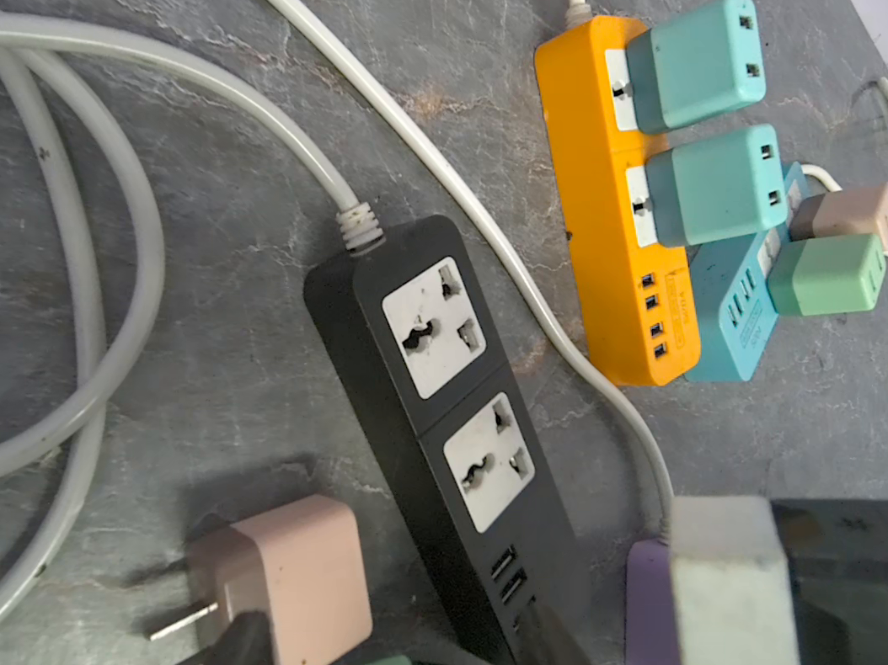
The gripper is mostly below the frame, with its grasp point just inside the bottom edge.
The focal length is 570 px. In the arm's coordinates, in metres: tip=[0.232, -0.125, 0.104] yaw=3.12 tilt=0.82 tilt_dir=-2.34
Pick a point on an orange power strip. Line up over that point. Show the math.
Orange power strip: at (630, 274)
Going straight down, the gripper lands at: (211, 544)
Error right in the image ≈ 0.182 m
Error up in the image ≈ 0.087 m
Image right, in the arm's axes = (cos(yaw), sin(yaw)) = (cos(3.12), sin(3.12)) = (-1.000, 0.022)
Image up, in the arm's axes = (-sin(yaw), cos(yaw)) = (-0.022, -1.000)
Move = error right × image right + error up × image up = 0.182 × (-1.000, 0.022) + 0.087 × (-0.022, -1.000) = (-0.184, -0.083) m
New position = tip + move = (0.232, -0.125) + (-0.184, -0.083) = (0.048, -0.208) m
Length of the move = √((-0.184)² + (-0.083)²) = 0.202 m
Lined up before the move (within 0.02 m)? 0.202 ≥ 0.02, so no
